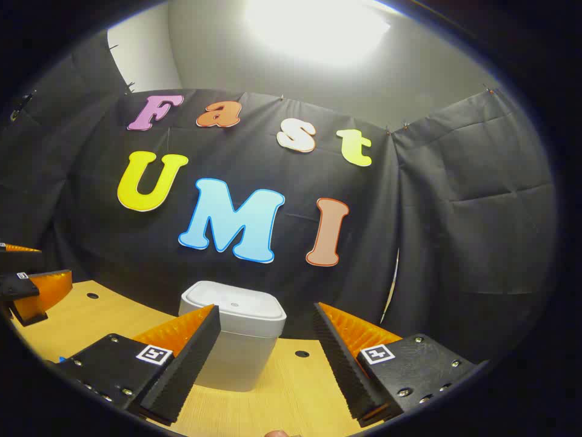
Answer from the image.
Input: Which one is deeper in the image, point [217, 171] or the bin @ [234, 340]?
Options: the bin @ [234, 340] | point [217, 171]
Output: point [217, 171]
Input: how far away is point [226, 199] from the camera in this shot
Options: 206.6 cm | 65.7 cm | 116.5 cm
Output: 65.7 cm
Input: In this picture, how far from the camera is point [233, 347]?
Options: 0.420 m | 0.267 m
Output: 0.267 m
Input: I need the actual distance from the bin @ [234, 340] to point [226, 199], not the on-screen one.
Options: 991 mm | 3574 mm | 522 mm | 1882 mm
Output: 522 mm
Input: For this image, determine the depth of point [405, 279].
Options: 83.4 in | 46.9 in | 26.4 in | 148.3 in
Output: 26.4 in
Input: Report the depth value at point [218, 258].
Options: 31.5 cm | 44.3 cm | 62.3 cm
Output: 62.3 cm
